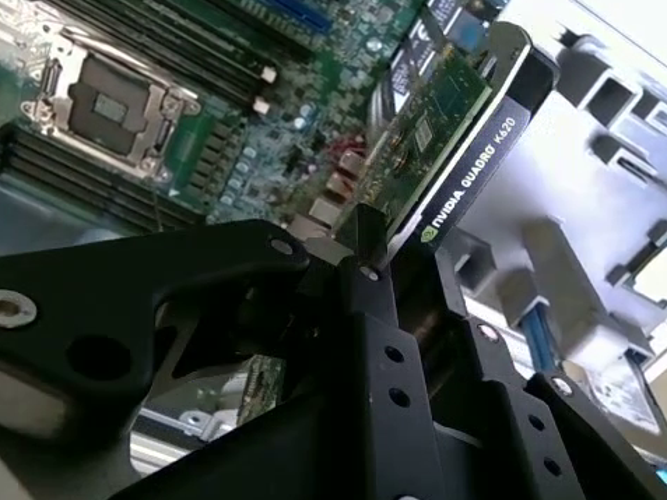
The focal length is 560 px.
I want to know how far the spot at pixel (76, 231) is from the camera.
0.410 m
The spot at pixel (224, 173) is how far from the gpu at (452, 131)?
0.285 m
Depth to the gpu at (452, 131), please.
0.129 m
